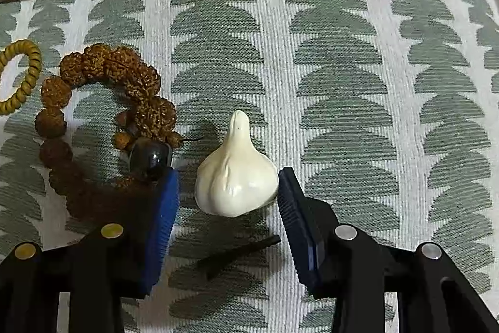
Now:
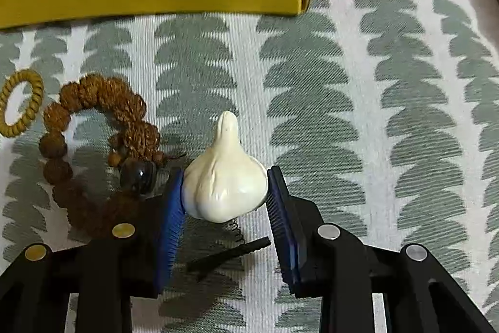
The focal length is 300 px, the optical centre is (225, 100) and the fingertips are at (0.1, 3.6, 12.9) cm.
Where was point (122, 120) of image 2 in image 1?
[133, 95]
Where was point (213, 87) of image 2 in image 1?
[237, 62]
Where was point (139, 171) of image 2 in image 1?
[153, 154]
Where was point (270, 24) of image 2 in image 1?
out of view
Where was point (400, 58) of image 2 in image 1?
[431, 43]
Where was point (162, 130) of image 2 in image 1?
[178, 108]
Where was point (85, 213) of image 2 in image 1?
[87, 200]
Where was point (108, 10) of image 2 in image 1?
out of view
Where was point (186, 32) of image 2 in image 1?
[207, 1]
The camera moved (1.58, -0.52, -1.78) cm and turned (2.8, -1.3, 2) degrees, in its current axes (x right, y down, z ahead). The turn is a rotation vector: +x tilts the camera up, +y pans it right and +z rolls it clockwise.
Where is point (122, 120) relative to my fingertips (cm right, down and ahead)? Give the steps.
Same point in image 1: (133, 95)
Lens distortion: too large to triangulate
Depth: about 16.0 cm
Right of the camera: about -5.7 cm
Down from the camera: about 1.1 cm
Offset = (right, down, depth) - fingertips = (-5.7, 1.1, 16.0) - (0.1, 3.6, 12.9) = (-5.8, -2.5, 3.1) cm
Between the fingers? no
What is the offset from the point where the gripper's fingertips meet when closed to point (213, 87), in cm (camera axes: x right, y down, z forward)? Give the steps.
Same point in image 1: (237, 62)
Lens distortion: small
Without the rotation = (237, 62) rotated by (-2.8, 1.3, -2) degrees = (243, 76)
Shift in x = 243 - 213 = 30 px
Pixels from centre = 243 - 225 = 18 px
Depth = (focal length * move right - pixels from centre * move ahead) / shift = (300 * 1.58 - 18 * (-1.78)) / 30 = (474 - (-32.04)) / 30 = 506.04 / 30 = 16.9 cm
Right of the camera = (x - centre x) * depth / focal length = (213 - 225) * 16.9 / 300 = -0.7 cm
Down from the camera = (y - centre y) * depth / focal length = (87 - 100) * 16.9 / 300 = -0.7 cm
Offset = (right, down, depth) - fingertips = (-0.7, -0.7, 16.9) - (0.1, 3.6, 12.9) = (-0.8, -4.3, 4.0) cm
Between the fingers? no
